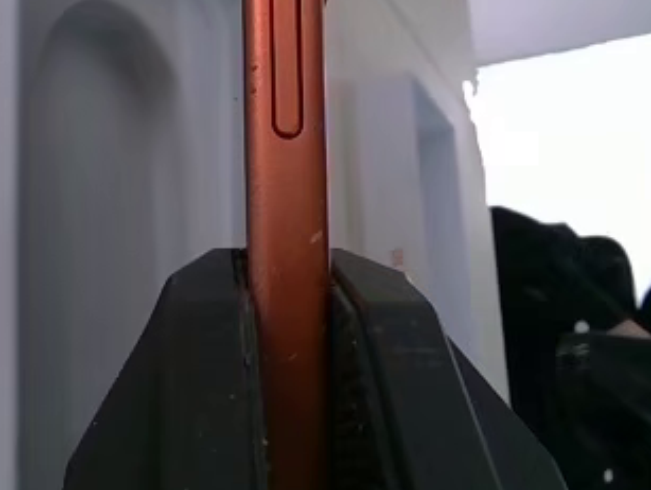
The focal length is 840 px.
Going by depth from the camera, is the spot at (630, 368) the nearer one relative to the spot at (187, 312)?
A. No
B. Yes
A. No
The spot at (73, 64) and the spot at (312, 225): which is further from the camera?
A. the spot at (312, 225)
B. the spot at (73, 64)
B. the spot at (73, 64)
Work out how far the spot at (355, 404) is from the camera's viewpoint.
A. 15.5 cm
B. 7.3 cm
B. 7.3 cm
